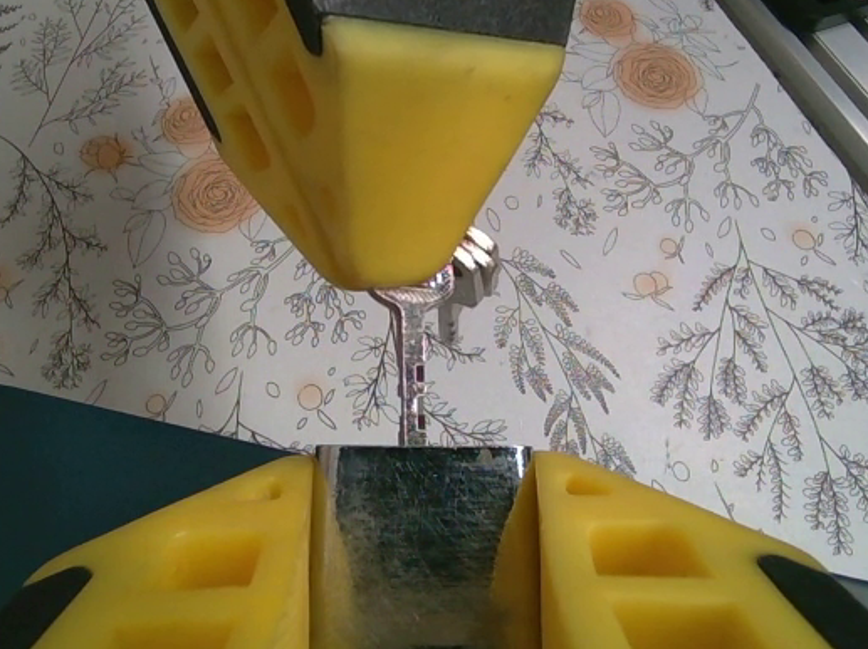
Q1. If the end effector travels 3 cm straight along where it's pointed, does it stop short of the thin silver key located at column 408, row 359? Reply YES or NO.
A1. NO

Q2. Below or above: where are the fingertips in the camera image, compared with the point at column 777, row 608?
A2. above

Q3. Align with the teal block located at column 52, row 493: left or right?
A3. left

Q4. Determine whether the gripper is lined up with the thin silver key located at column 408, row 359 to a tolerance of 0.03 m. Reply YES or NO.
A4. YES

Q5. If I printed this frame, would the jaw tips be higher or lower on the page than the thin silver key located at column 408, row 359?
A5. lower

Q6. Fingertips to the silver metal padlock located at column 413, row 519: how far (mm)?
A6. approximately 12 mm

